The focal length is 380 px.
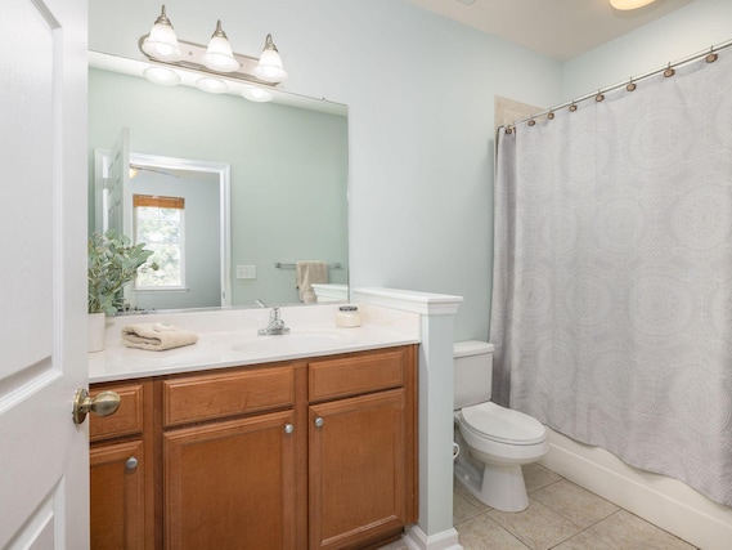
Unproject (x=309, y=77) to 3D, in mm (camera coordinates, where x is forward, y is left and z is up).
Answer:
(1887, 280, 975)

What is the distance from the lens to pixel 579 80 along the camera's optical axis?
269cm

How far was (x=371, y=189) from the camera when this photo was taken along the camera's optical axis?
6.73 feet

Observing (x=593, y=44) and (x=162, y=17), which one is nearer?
(x=162, y=17)

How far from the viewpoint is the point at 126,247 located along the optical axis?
1.51 m

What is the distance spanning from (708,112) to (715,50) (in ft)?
0.77

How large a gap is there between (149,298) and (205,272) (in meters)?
0.24

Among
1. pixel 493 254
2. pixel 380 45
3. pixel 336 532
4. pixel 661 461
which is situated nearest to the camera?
pixel 336 532

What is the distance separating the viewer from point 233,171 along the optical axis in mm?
1762

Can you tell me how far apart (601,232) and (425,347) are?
117 centimetres

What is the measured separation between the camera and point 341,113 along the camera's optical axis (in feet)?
6.43

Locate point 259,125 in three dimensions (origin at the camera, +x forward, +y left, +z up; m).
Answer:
(1.80, 0.50, 0.71)

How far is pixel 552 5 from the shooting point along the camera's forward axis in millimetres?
2145

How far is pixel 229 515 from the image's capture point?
4.05 feet

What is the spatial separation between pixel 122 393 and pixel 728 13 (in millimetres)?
3243

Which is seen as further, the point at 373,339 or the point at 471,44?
the point at 471,44

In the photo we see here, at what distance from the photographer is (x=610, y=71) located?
249 centimetres

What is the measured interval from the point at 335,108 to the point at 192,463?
1.66m

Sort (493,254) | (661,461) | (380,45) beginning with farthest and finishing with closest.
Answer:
(493,254) > (380,45) > (661,461)

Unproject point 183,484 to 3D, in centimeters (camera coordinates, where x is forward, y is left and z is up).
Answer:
(117, 56, -64)

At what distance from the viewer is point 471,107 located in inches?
93.9

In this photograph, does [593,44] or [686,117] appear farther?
[593,44]

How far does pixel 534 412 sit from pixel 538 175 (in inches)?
55.5
